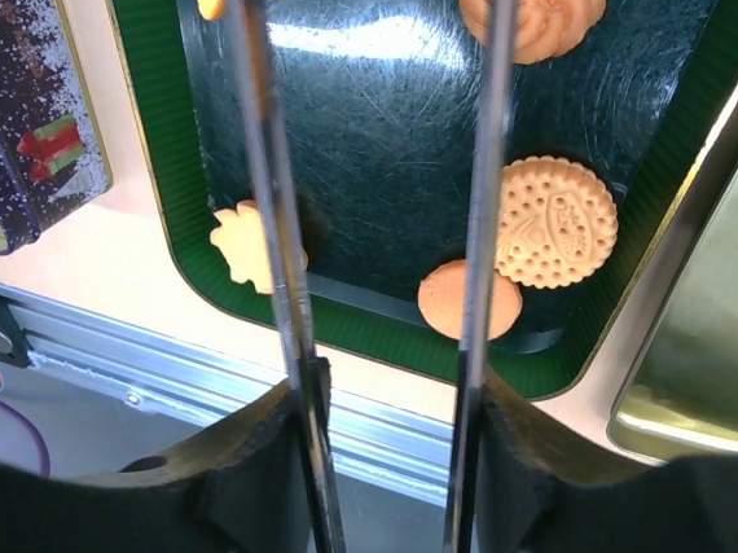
Compared with the left side of the image, does the right side show less or more of the gold tray @ (733,310)? Format: JSON
Answer: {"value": "more"}
Which of the gripper's sides, left or right, faces the cookies from the wrist camera's view? Format: JSON
Answer: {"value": "right"}
With a left-right mirroring error, which side of the gripper would the cookies show up on in the camera image, right or left? Format: JSON
Answer: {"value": "left"}
